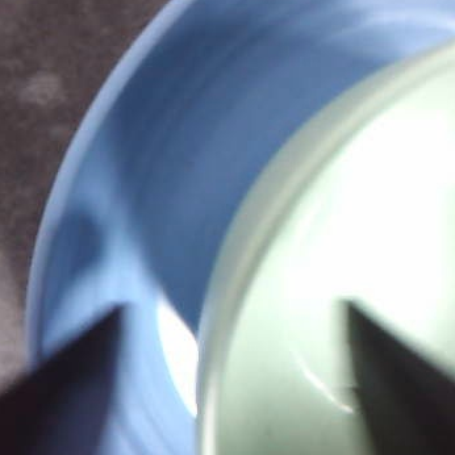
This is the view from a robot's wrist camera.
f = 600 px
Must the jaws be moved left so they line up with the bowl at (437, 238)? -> Nope.
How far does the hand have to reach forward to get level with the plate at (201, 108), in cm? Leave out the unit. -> 3.4
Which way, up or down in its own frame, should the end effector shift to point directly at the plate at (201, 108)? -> up
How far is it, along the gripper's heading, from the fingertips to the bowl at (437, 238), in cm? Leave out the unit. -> 3.8
